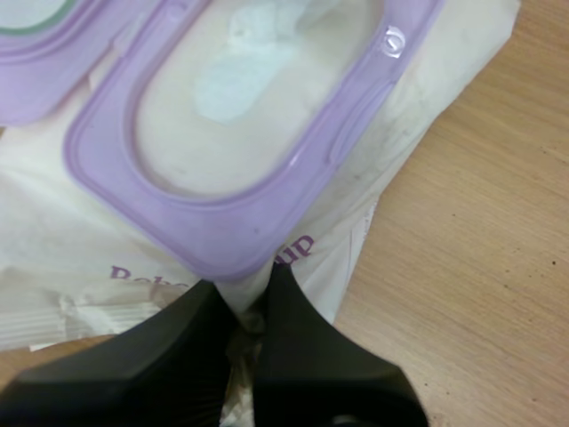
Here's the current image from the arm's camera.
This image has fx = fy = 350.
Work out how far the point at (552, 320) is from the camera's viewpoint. 12.7 cm
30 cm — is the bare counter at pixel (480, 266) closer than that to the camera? yes
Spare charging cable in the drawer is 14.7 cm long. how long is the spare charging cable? 14.7 cm
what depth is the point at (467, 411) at 11.5 cm
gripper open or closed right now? It's closed or nearly closed, with the fingertips close together.
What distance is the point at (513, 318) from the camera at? 12.6 cm
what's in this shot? A black gripper is at a white soft pack with an open lilac plastic lid, lying on a light wood-look surface.
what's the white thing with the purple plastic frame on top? It looks like a soft pack of wipes with its flip lid open.
